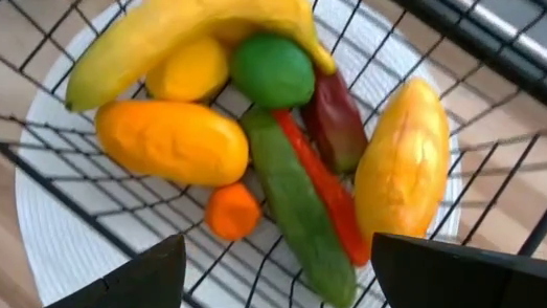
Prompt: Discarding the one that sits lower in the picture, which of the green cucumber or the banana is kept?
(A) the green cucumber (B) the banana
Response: (B)

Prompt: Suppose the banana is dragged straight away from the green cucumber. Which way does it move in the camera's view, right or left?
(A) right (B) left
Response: (B)

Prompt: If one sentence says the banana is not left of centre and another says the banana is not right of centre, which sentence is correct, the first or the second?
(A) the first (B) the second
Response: (B)

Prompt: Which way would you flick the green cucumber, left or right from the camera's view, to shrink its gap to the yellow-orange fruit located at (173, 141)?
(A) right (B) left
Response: (B)

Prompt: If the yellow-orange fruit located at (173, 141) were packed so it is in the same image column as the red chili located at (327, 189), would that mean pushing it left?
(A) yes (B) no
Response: (B)

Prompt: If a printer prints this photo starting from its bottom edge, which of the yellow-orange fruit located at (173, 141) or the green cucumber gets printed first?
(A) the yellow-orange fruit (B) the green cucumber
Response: (B)

